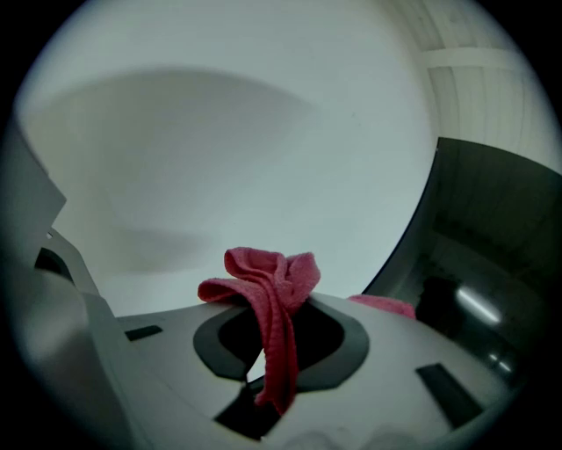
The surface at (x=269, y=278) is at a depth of 9.3 centimeters.
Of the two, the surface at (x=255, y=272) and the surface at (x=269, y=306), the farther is the surface at (x=255, y=272).
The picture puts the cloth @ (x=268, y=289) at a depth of 8.5 centimeters.
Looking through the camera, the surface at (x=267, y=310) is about 7.7 centimeters away.
